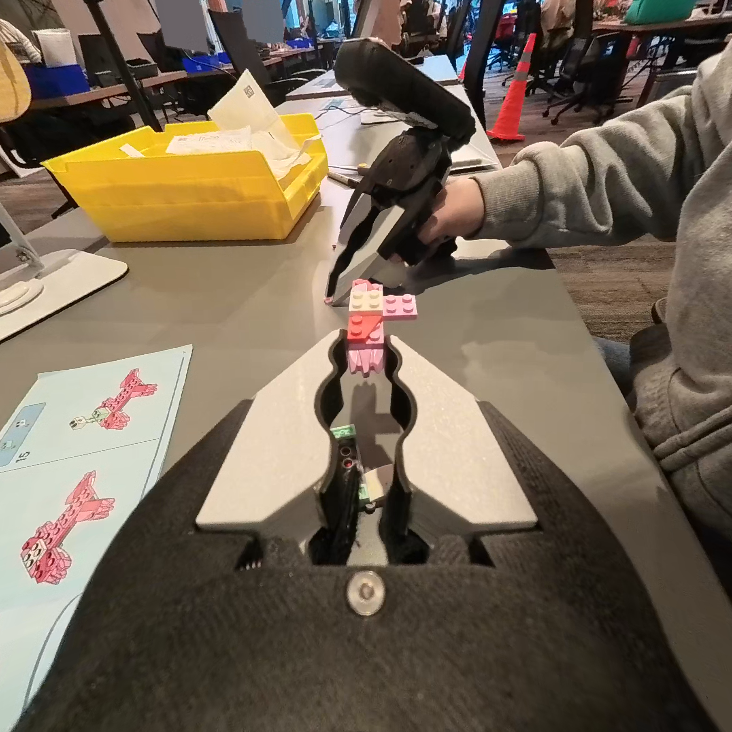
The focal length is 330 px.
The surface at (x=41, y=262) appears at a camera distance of 43.6 cm.
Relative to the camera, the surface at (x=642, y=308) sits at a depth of 128.3 cm.
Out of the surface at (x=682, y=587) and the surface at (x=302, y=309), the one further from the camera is the surface at (x=302, y=309).
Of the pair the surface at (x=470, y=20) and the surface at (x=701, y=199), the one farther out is the surface at (x=470, y=20).
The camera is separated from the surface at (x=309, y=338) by 28.4 cm.
